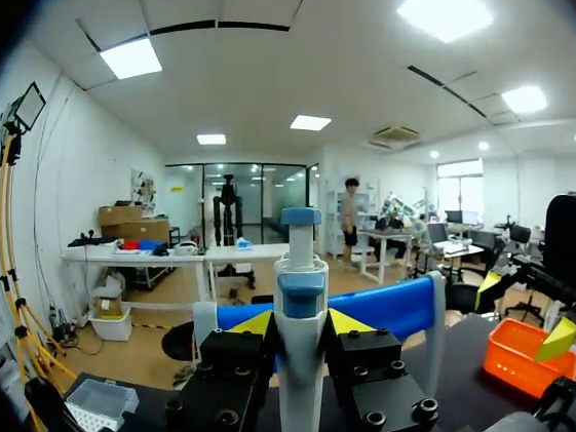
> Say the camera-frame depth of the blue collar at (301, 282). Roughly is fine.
~0.1 meters
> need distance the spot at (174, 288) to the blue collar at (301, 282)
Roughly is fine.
~3.2 meters
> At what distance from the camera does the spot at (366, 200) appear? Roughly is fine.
~4.8 meters
